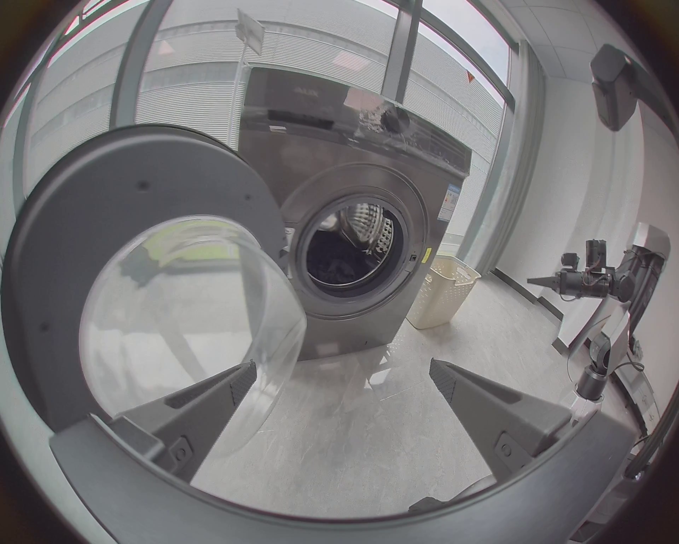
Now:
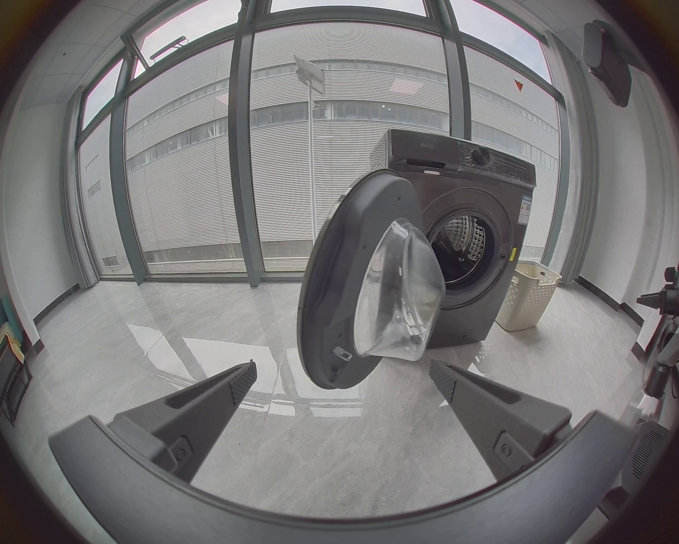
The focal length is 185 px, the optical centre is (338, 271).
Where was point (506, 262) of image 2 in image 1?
[418, 264]
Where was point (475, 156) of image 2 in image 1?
[386, 117]
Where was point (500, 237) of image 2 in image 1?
[412, 235]
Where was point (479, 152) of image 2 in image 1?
[393, 113]
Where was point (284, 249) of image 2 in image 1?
hidden
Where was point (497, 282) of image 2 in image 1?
[405, 285]
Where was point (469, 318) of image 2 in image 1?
[370, 324]
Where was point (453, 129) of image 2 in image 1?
hidden
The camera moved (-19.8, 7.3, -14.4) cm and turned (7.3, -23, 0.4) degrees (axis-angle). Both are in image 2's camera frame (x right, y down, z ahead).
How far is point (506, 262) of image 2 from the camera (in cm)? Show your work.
In image 1: (418, 264)
Lens distortion: too large to triangulate
Estimated depth ~ 57.0 cm
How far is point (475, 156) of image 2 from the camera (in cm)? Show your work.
In image 1: (386, 117)
Lens distortion: too large to triangulate
Estimated depth ~ 41.9 cm
